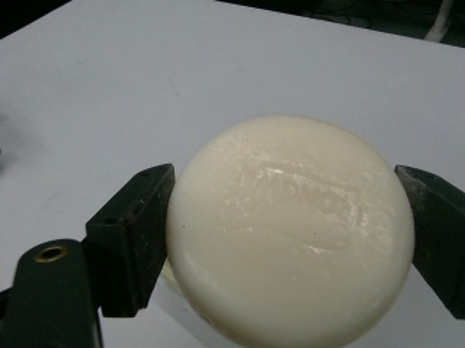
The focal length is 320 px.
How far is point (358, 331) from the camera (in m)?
0.072
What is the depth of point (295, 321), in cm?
7.1
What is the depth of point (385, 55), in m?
0.319
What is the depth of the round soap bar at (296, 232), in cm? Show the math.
Physical size: about 6.4 cm
Endpoints: (167, 232), (411, 232)
Apparent size = 411 - 167 = 244 px
Depth = focal length * physical size / apparent size = 320 * 6.4 / 244 = 8.4 cm
